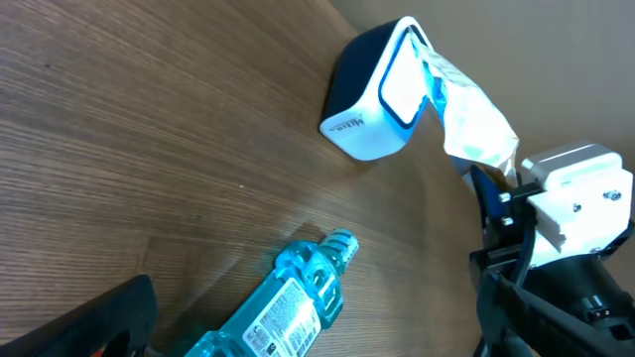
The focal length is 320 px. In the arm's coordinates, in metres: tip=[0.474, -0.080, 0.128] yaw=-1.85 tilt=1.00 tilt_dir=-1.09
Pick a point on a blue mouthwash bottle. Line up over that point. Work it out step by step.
Blue mouthwash bottle: at (292, 307)
Spot straight below the gripper: (135, 260)
Gap right in the image ≈ 0.098 m
Gap up in the image ≈ -0.037 m
Image right, in the arm's axes = (cos(yaw), sin(yaw)) = (cos(-1.85), sin(-1.85)) = (-0.276, -0.961)
Image up, in the arm's axes = (-sin(yaw), cos(yaw)) = (0.961, -0.276)
Move = gap right × image right + gap up × image up = 0.098 × (-0.276, -0.961) + (-0.037) × (0.961, -0.276) = (-0.063, -0.084) m
New position = tip + move = (0.474, -0.080) + (-0.063, -0.084) = (0.411, -0.164) m
Length of the move = √((-0.063)² + (-0.084)²) = 0.105 m
Lined up before the move (within 0.02 m)? 0.105 ≥ 0.02, so no
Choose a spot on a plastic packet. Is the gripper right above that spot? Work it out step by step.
Plastic packet: at (481, 139)
Spot straight below the gripper: (135, 260)
Gap right in the image ≈ 0.140 m
Gap up in the image ≈ 0.075 m
Image right, in the arm's axes = (cos(yaw), sin(yaw)) = (cos(-1.85), sin(-1.85)) = (-0.276, -0.961)
Image up, in the arm's axes = (-sin(yaw), cos(yaw)) = (0.961, -0.276)
Move = gap right × image right + gap up × image up = 0.140 × (-0.276, -0.961) + 0.075 × (0.961, -0.276) = (0.033, -0.155) m
New position = tip + move = (0.474, -0.080) + (0.033, -0.155) = (0.507, -0.235) m
Length of the move = √(0.033² + (-0.155)²) = 0.158 m
Lined up (within 0.02 m)? 0.158 ≥ 0.02, so no
